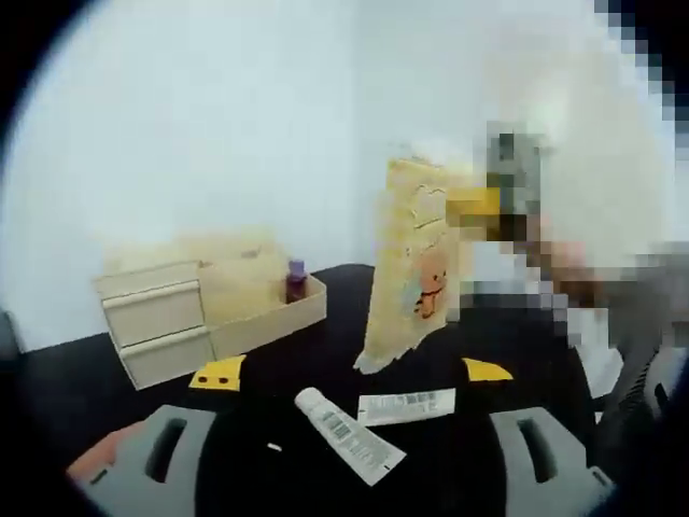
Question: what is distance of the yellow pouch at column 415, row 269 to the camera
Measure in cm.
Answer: about 15.0 centimeters

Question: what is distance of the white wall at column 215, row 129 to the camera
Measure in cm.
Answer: about 37.3 centimeters

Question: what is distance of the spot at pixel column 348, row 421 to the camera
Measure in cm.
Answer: about 16.7 centimeters

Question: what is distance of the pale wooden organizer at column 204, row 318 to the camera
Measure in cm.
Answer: about 23.0 centimeters

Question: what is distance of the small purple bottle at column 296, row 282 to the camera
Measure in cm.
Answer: about 37.2 centimeters

